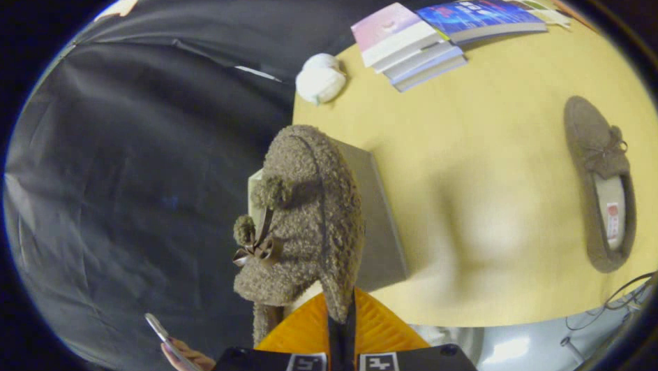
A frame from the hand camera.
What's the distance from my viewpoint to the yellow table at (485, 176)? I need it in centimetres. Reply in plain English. Maybe 26.8cm.
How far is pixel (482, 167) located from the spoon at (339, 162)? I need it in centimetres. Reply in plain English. I can't see the spoon here.
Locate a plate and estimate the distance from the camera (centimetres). I'd need a view that shows the plate, and this one doesn't.
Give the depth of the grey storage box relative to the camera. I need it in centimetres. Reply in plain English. It's roughly 33.7cm from the lens.
